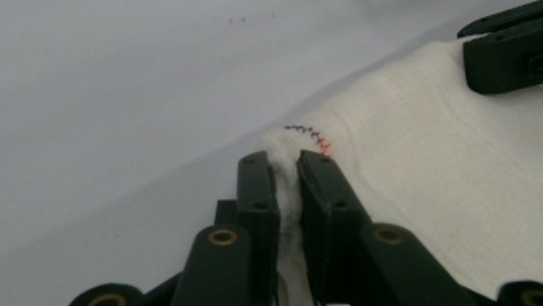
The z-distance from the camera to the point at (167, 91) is 5 inches.
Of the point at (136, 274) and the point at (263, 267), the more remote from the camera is the point at (136, 274).
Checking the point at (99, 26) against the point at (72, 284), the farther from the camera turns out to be the point at (99, 26).
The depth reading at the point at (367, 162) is 4 inches.
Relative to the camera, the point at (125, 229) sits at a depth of 4 inches.
